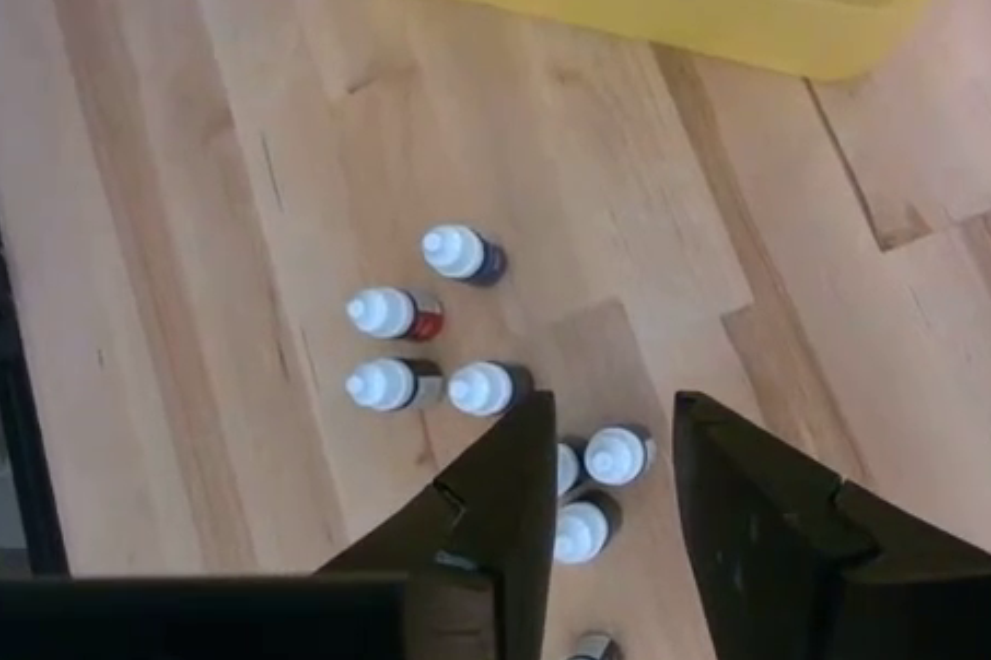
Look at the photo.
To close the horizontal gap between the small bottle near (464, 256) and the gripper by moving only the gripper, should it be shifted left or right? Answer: Left.
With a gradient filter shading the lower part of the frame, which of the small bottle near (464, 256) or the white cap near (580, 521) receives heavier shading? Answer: The white cap.
